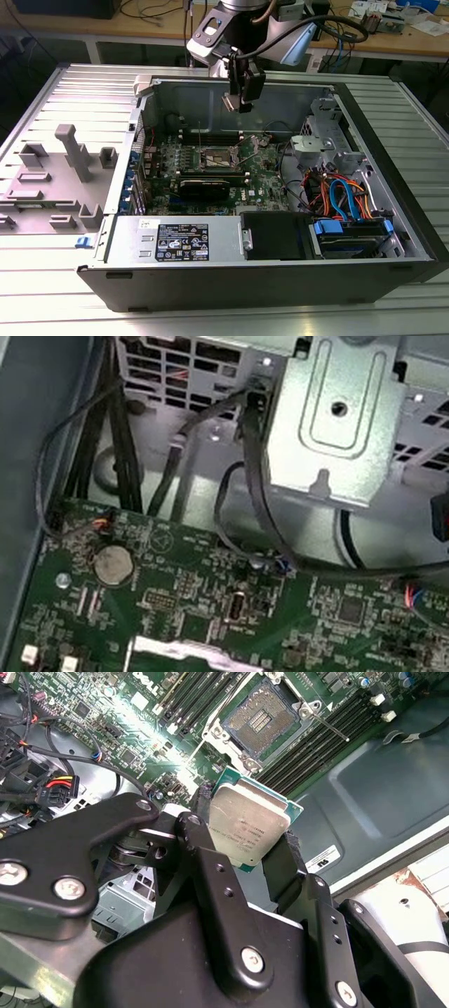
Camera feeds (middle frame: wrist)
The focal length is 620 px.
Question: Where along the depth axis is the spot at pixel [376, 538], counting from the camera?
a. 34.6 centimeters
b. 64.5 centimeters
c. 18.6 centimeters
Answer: a.

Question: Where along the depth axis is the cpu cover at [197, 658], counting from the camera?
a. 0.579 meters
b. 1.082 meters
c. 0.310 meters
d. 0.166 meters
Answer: c.

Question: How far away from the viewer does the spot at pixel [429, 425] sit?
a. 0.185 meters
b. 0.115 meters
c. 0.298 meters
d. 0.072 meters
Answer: c.

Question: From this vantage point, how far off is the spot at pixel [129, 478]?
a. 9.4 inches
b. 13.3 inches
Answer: b.

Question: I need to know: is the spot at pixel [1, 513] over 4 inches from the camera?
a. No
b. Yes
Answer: b.

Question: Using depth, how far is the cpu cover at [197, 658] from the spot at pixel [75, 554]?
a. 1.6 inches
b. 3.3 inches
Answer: b.

